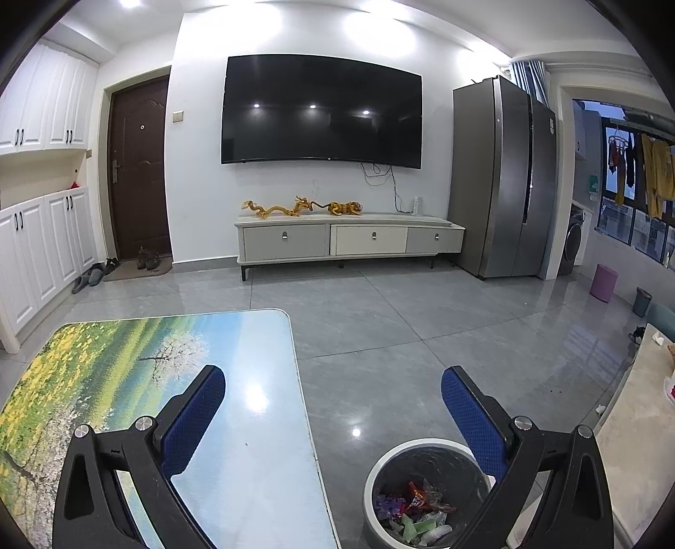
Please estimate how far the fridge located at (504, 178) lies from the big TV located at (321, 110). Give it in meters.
1.473 m.
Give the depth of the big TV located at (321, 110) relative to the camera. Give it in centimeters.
155.4 cm.
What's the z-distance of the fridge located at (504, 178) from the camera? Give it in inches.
60.6 in.
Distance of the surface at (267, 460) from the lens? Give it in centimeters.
21.3 cm.
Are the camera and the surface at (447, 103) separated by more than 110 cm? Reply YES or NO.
YES.
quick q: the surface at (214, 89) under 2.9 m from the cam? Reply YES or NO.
YES.
